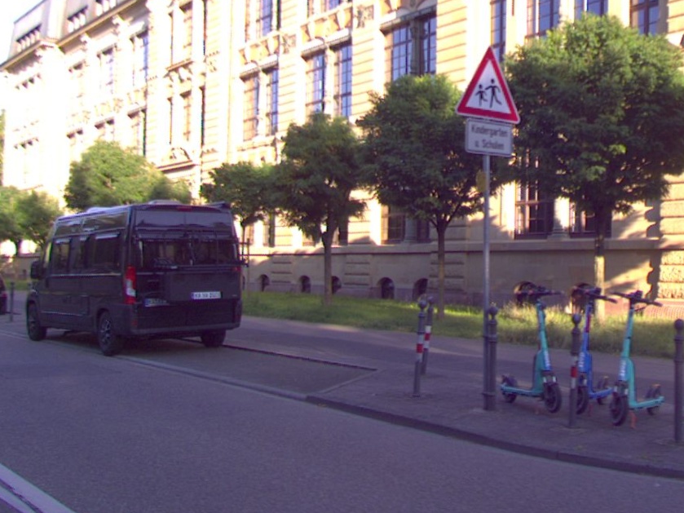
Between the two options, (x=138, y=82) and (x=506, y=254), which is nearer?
(x=506, y=254)

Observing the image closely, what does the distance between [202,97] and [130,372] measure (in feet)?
103

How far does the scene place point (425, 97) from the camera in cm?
1843

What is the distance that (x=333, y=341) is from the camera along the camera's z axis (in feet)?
61.2

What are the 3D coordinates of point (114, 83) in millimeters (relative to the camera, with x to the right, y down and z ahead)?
(-13846, -10573, 54382)

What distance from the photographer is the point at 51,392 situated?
11.5m

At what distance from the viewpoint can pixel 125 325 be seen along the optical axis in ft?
45.2

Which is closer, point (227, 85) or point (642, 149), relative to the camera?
point (642, 149)

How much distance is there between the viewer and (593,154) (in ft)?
52.1

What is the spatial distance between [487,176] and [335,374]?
741cm

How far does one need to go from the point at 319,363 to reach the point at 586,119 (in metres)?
6.24

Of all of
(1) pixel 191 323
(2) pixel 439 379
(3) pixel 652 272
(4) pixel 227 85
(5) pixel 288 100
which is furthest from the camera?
(4) pixel 227 85

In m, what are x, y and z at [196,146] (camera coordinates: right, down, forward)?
(-7.12, -5.45, 43.34)

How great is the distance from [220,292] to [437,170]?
19.0ft

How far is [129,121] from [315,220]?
102 ft

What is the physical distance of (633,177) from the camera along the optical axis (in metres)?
14.1

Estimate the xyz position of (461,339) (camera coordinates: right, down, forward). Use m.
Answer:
(2.56, 1.73, 17.35)

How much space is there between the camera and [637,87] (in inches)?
514

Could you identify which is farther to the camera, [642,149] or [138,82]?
[138,82]

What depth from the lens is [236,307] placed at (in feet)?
46.4

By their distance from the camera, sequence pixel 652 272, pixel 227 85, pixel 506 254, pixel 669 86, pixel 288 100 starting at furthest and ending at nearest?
pixel 227 85 → pixel 288 100 → pixel 506 254 → pixel 652 272 → pixel 669 86

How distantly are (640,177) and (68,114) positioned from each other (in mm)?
54144

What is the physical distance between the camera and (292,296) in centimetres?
3534
